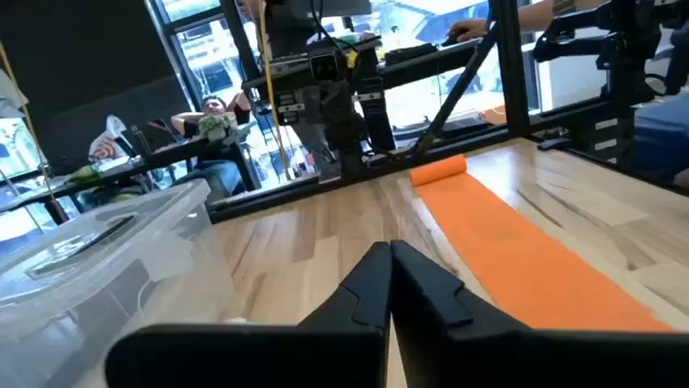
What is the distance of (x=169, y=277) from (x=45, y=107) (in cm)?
408.6

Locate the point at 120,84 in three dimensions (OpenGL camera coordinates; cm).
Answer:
(-216.5, 107.5, -327.8)

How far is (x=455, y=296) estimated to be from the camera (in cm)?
6.8

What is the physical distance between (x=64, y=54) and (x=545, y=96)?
14.940ft

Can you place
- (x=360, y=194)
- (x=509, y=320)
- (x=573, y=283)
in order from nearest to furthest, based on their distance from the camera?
(x=509, y=320), (x=573, y=283), (x=360, y=194)

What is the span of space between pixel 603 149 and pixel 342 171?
1.890 ft

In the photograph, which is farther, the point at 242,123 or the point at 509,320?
the point at 242,123

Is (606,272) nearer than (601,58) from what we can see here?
Yes

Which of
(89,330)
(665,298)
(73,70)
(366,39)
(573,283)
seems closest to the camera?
(89,330)

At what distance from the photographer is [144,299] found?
0.308 m

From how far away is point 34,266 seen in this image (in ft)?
1.031

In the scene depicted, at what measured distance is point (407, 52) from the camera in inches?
42.45

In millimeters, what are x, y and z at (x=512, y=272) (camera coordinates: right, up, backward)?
(175, -79, -368)

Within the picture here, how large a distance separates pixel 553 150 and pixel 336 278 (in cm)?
47.5

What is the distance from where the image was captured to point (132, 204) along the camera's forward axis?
0.422 metres

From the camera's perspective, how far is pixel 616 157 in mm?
766

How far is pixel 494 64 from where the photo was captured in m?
0.718

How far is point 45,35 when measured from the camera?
310.2cm

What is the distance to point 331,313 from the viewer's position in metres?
0.063

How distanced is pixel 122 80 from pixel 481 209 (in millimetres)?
3790

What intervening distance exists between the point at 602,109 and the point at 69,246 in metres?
0.935

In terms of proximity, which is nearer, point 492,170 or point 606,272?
point 606,272

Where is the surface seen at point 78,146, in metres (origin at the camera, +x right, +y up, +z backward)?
(-2.661, 0.510, -3.398)
